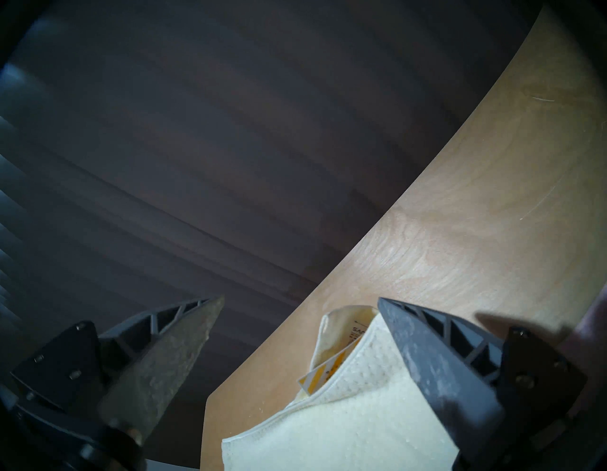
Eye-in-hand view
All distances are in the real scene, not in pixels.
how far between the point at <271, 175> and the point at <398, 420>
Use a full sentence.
From the point at <271, 175> to the point at <398, 420> it is 77.2 centimeters.
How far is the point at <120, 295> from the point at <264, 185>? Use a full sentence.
A string stretched from the point at <120, 295> to the point at <264, 185> would measure 91.0 centimeters.
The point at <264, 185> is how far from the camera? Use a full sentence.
Relative to the camera, the point at <264, 185> sits at a depth of 83.8 centimeters.
